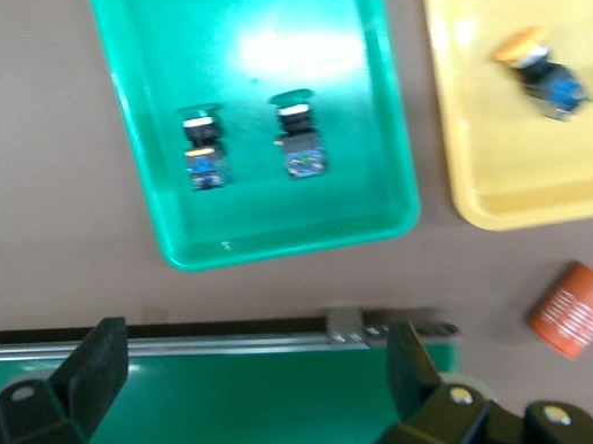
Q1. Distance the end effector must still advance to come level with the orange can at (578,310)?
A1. 22.3 cm.

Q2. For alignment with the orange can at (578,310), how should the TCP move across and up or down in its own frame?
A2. Go 27.4 cm right and 9.4 cm down.

